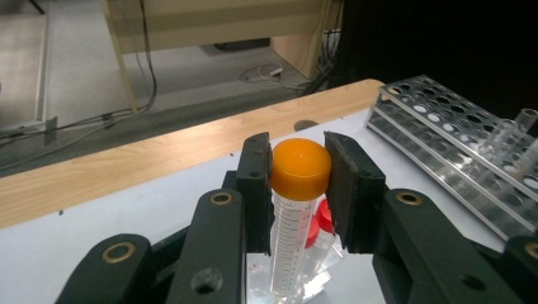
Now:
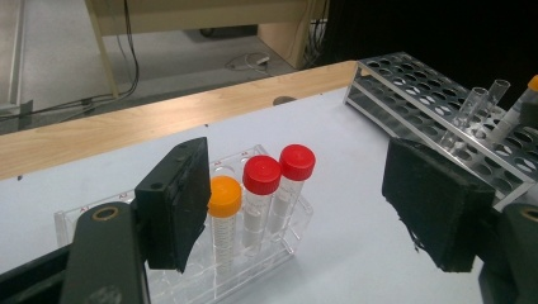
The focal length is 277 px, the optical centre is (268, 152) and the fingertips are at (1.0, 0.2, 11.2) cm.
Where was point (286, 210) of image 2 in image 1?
[319, 254]
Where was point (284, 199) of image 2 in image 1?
[320, 247]
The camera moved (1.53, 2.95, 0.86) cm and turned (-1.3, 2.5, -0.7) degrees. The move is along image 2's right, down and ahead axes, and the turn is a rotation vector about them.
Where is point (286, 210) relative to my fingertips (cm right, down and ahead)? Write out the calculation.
Match in image 1: (319, 254)
Lens distortion: small
With the camera's turn undone = (319, 254) rotated by (1.3, -2.5, 0.7) degrees = (305, 247)
Disparity in y = 247 − 210 = 37 px
Pixels from centre = 247 − 152 = 95 px
Depth = (focal length × move down − pixels from centre × move ahead) / disparity = (277 × 2.95 − 95 × 0.86) / 37 = (817.15 − 81.7) / 37 = 735.45 / 37 = 19.9 cm
Right of the camera = (x − centre x) × depth / focal length = (286 − 268) × 19.9 / 277 = 1.3 cm
Down from the camera = (y − centre y) × depth / focal length = (210 − 152) × 19.9 / 277 = 4.2 cm
From the fingertips = (right, down, depth) − fingertips = (1.3, 4.2, 19.9) − (1.0, 0.2, 11.2) = (0.3, 4.0, 8.7) cm
Between the fingers? no
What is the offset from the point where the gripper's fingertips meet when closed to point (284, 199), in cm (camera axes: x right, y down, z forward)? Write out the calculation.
Match in image 1: (320, 247)
Lens distortion: small
With the camera's turn undone = (320, 247) rotated by (1.3, -2.5, 0.7) degrees = (306, 240)
Disparity in y = 240 − 199 = 41 px
Pixels from centre = 240 − 152 = 88 px
Depth = (focal length × move down − pixels from centre × move ahead) / disparity = (277 × 2.95 − 88 × 0.86) / 41 = (817.15 − 75.68) / 41 = 741.47 / 41 = 18.1 cm
Right of the camera = (x − centre x) × depth / focal length = (284 − 268) × 18.1 / 277 = 1.0 cm
Down from the camera = (y − centre y) × depth / focal length = (199 − 152) × 18.1 / 277 = 3.1 cm
From the fingertips = (right, down, depth) − fingertips = (1.0, 3.1, 18.1) − (1.0, 0.2, 11.2) = (0.0, 2.9, 6.9) cm
Between the fingers? no
